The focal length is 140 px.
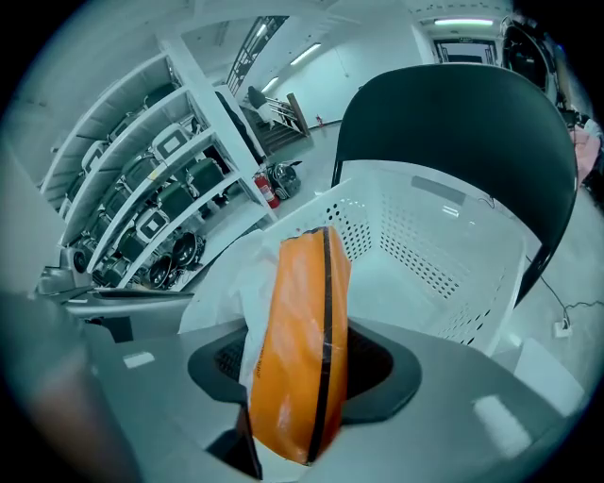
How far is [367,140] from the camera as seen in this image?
243 millimetres

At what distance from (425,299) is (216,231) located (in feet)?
6.062

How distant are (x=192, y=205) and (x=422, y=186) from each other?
54.80 inches

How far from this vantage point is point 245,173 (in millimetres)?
1136

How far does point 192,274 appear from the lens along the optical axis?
1.224 metres

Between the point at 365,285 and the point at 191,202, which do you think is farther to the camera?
the point at 191,202

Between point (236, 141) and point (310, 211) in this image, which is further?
point (236, 141)

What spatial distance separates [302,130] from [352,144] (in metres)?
4.208

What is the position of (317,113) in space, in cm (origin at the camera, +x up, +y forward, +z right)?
(430.0, 362.9, 50.4)

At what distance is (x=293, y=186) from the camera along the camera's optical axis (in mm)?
1616

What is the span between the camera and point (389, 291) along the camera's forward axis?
0.272 metres

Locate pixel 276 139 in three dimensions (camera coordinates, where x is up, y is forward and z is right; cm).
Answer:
(293.2, 333.8, -70.9)

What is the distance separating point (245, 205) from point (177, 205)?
818 millimetres

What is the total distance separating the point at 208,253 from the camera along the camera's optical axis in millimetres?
1333

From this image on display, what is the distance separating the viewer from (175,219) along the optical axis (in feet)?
3.161

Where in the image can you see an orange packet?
[304,322]

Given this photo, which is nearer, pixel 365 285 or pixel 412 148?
pixel 412 148

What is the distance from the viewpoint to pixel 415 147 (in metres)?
0.173
